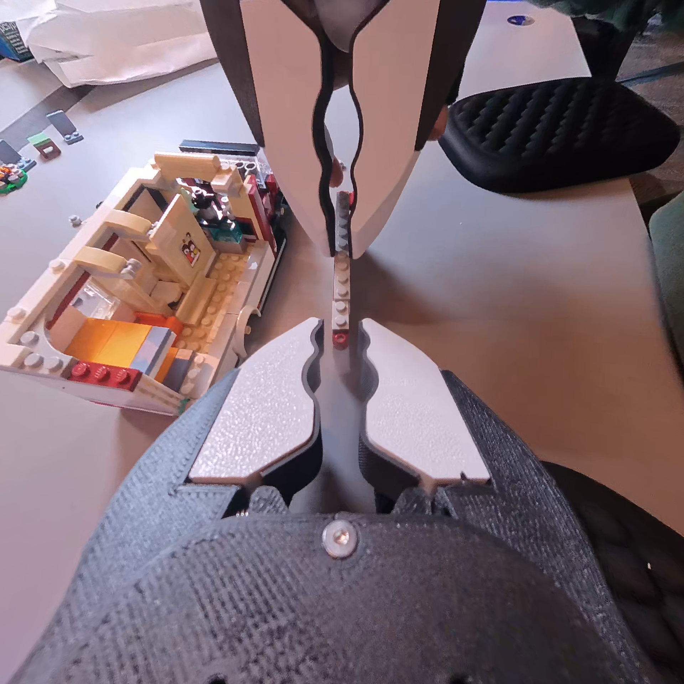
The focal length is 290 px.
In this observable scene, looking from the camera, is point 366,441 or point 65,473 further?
point 65,473

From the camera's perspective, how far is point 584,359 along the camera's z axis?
0.537 feet

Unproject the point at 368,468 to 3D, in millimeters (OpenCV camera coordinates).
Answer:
(7, 33, 75)

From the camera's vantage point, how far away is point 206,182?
0.16m

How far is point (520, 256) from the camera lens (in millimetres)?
201

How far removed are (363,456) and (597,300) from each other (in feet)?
0.65

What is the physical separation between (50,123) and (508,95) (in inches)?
18.71

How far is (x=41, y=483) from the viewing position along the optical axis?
0.14 metres

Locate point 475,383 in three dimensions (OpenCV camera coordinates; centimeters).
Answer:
(7.5, 2.3, 16.0)

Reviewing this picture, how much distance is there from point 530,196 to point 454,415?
0.23 m

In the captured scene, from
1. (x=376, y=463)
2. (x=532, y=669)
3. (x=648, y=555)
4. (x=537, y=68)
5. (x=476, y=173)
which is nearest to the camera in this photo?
(x=532, y=669)

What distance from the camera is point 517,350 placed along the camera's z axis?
0.552ft

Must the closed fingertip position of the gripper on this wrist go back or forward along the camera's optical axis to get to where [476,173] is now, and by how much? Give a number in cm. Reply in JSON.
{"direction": "forward", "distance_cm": 8.7}

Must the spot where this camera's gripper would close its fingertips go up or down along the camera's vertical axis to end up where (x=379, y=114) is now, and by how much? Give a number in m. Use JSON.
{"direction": "up", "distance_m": 0.076}

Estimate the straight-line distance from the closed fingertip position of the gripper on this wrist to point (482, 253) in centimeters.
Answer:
12.8

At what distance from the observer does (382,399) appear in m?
0.08

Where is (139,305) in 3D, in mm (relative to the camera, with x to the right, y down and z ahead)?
(-106, -19, 149)

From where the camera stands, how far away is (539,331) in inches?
6.82

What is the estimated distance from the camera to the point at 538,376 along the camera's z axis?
6.32 inches

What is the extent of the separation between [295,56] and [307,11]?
2.3 centimetres

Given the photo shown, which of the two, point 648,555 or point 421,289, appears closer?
point 648,555

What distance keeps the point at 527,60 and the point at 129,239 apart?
1.525ft

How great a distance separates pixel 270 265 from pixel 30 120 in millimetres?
379

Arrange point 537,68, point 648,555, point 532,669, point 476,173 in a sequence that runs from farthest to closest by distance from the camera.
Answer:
point 537,68
point 476,173
point 648,555
point 532,669

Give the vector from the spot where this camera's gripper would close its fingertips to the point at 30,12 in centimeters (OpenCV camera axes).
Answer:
(-32.5, -33.4, 15.5)

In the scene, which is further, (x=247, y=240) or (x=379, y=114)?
(x=247, y=240)

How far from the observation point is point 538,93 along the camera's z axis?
10.27 inches
